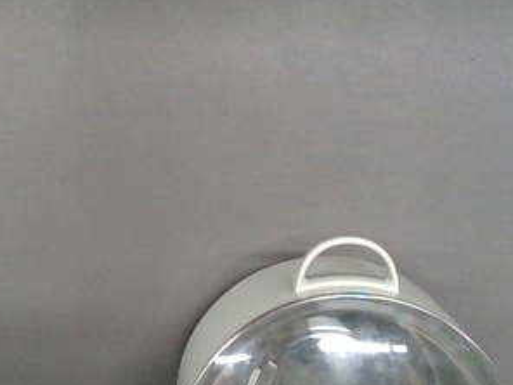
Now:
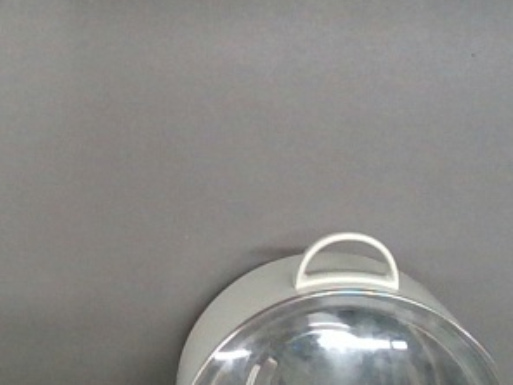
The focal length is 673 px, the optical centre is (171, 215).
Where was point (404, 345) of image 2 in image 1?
[404, 349]
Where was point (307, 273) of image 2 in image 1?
[307, 276]
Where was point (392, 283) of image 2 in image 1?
[392, 287]
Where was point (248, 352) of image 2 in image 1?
[249, 356]
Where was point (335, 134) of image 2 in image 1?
[334, 138]
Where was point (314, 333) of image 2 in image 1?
[314, 337]
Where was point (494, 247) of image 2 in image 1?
[494, 250]
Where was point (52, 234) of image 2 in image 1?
[53, 239]
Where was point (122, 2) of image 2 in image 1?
[121, 7]
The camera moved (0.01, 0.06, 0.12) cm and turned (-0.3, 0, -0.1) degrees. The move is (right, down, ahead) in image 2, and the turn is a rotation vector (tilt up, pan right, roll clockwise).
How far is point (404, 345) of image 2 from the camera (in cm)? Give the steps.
Same point in image 1: (404, 349)
Lens distortion: small
With the camera's turn undone = (404, 349) rotated by (0.3, 0, 0.1) degrees = (404, 346)
Shift in y = 346 - 345 = 1 px, too small to triangulate
Estimated depth: about 53.6 cm
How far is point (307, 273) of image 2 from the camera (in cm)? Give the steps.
Same point in image 1: (307, 276)
Lens distortion: small
With the camera's turn undone = (307, 276) rotated by (0.3, 0, 0.1) degrees = (307, 273)
Shift in x = 307 - 307 = 0 px, too small to triangulate
Estimated depth: about 47.9 cm
